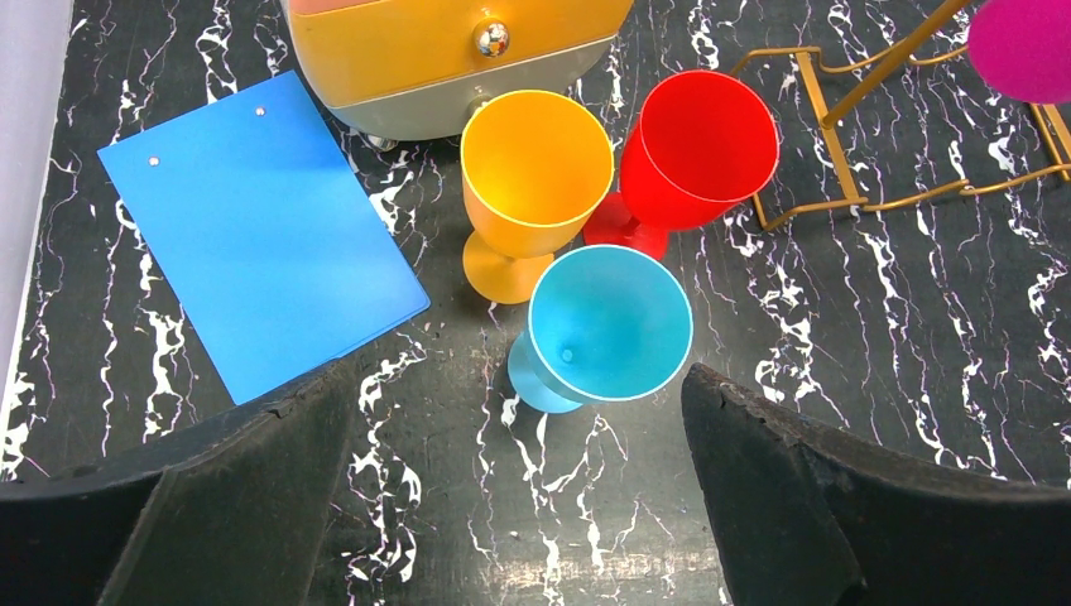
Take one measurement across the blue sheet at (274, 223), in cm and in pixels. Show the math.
Physical span ≈ 15.9 cm
Edge pixels: (168, 282), (355, 179)
Span in pixels = √((355 - 168)² + (282 - 179)²) = 213 px
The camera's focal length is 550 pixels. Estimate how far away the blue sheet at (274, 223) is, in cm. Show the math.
Distance from the camera = focal length · physical span / span in pixels = 550 · 15.9 / 213 = 41.1 cm
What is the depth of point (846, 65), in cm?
54.5
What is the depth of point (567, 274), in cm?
30.4
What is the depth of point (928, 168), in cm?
52.7
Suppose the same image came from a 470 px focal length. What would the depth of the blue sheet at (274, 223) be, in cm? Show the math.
Distance from the camera = focal length · physical span / span in pixels = 470 · 15.9 / 213 = 35.1 cm
